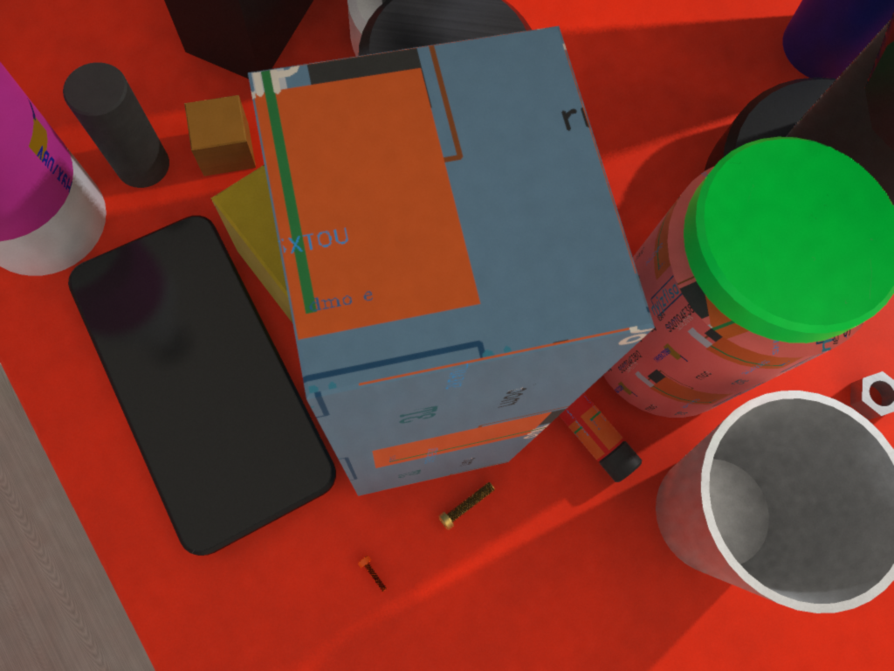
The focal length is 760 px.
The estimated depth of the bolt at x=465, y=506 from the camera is 33.8 centimetres.
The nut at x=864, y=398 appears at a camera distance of 36.0 centimetres.
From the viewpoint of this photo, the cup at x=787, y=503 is 33.5 centimetres away.
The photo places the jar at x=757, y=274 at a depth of 23.9 centimetres.
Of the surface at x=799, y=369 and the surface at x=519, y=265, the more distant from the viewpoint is the surface at x=799, y=369.
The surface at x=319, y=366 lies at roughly 14.4 centimetres from the camera.
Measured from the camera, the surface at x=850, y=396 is 37.0 centimetres away.
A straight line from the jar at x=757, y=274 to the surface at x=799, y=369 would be 15.8 centimetres long.
